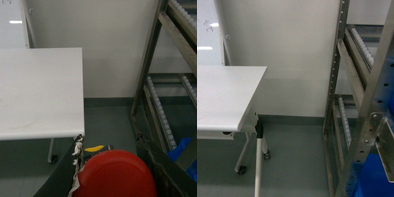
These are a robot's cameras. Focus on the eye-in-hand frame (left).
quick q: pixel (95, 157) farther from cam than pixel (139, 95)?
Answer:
No
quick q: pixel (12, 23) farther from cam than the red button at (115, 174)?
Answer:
Yes
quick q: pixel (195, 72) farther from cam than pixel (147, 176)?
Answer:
Yes
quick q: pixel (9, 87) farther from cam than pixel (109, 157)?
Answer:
Yes
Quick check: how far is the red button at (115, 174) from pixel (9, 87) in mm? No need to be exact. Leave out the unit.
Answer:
568
